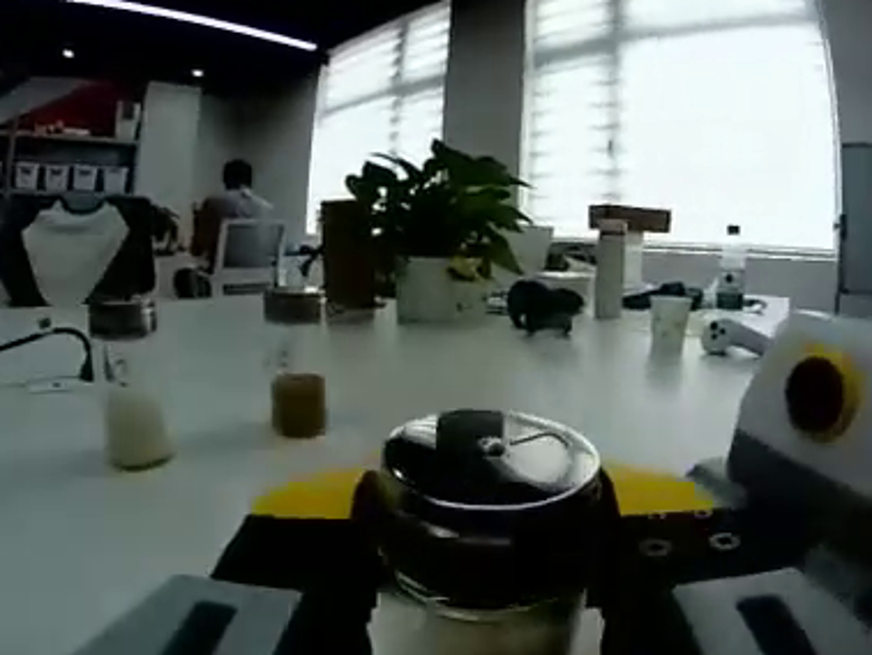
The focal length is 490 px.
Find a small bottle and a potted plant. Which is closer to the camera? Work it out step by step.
Small bottle: at (614, 231), depth ≈ 106.5 cm
Potted plant: at (439, 215), depth ≈ 93.5 cm
Compare the depths: 93.5 < 106.5
Closer to the camera: potted plant
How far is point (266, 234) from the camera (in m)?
2.471
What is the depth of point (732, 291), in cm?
96.8
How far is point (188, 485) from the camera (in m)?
0.255
